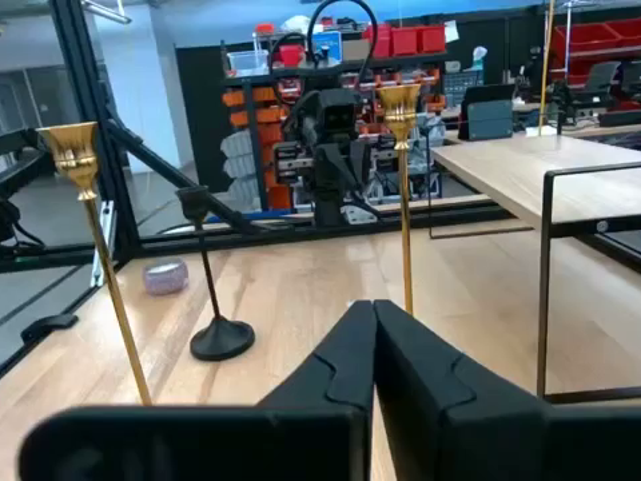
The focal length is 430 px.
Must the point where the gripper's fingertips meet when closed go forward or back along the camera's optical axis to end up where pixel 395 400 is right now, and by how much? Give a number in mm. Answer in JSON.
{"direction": "back", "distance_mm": 27}

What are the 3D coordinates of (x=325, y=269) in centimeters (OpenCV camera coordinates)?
(0.7, 4.2, 63.8)

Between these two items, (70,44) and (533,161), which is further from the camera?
(70,44)

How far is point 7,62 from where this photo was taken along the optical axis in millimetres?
4307

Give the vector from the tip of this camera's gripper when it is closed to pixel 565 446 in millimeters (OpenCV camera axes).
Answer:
(7, -2, -75)

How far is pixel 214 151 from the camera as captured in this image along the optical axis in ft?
13.863

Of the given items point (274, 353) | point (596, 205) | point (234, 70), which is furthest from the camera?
point (234, 70)

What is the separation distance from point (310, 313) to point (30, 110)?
5.135 meters

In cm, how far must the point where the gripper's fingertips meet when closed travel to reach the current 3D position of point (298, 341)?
36.5

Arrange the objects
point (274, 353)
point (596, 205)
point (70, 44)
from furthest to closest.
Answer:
point (70, 44) → point (274, 353) → point (596, 205)

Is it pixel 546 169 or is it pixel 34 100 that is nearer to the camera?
pixel 546 169

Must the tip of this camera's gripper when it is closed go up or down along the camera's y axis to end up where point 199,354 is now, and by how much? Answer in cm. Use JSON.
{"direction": "down", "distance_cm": 9.9}

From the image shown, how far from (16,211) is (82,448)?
0.938m

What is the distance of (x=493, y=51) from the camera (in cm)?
437.0

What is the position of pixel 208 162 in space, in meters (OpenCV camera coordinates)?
(-1.096, -0.769, 4.280)

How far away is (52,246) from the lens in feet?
2.732

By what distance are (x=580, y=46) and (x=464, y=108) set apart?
2.172 m

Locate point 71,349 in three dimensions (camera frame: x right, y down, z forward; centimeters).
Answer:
(-28.5, 12.5, 49.6)

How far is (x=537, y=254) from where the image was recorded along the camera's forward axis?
0.606 metres

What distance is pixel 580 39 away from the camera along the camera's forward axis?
357.1 centimetres

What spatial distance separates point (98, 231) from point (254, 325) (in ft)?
0.819

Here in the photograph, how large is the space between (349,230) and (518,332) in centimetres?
38.2

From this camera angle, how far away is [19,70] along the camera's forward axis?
14.177 feet

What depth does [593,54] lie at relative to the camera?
3536 millimetres

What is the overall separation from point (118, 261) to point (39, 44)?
15.400ft

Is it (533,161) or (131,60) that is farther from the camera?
(131,60)

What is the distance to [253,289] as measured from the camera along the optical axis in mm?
599
